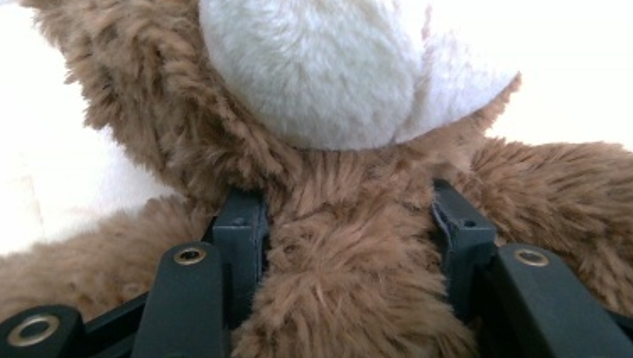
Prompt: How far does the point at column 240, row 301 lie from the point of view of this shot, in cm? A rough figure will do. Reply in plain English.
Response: The distance from the camera to the point at column 240, row 301 is 8cm.

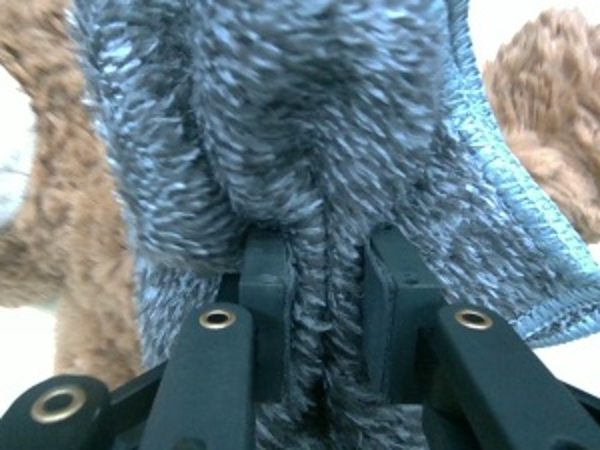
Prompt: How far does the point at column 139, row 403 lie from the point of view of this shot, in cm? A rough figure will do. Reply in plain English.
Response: The distance from the camera to the point at column 139, row 403 is 6cm.

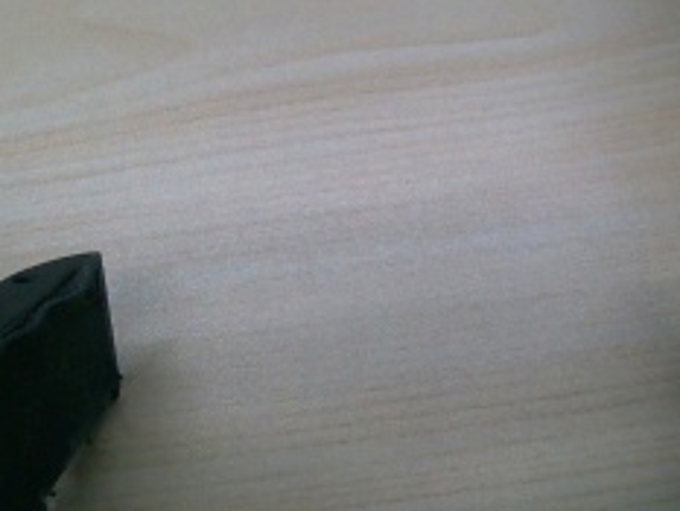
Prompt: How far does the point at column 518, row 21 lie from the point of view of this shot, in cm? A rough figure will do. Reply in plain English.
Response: The distance from the camera to the point at column 518, row 21 is 13cm.

